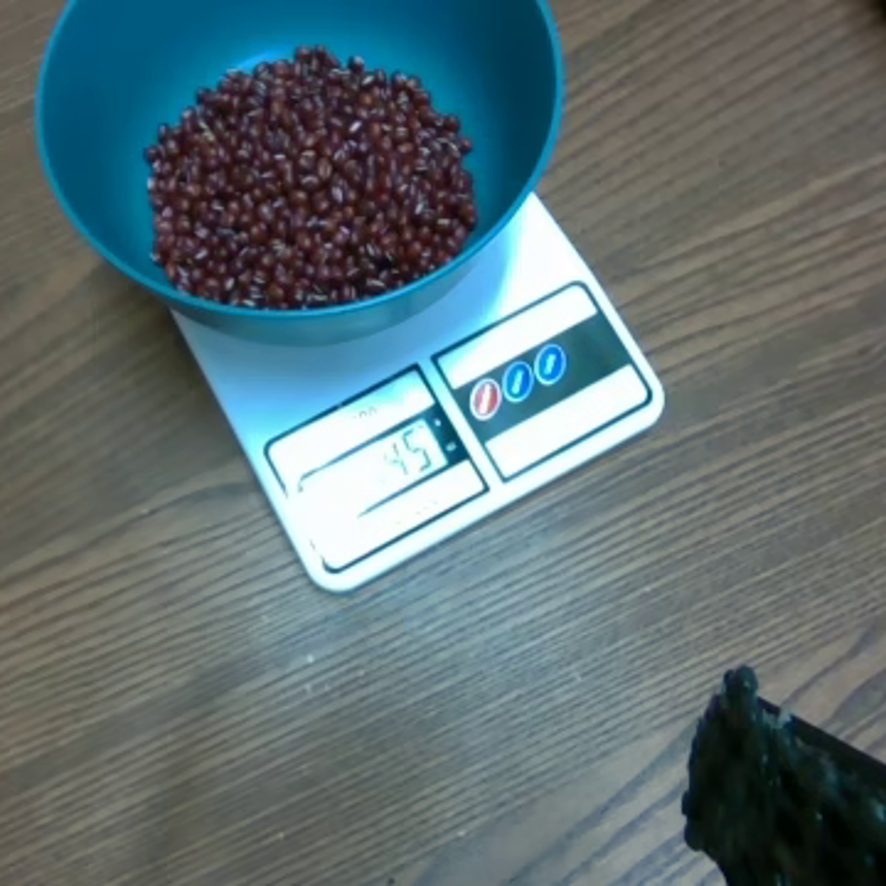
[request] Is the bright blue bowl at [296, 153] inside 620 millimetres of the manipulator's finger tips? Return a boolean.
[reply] true
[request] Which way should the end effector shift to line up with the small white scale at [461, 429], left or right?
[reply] right
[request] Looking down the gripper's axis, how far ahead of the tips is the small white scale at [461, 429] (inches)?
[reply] 8.0
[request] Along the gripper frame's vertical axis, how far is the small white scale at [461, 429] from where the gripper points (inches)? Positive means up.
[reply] -2.2
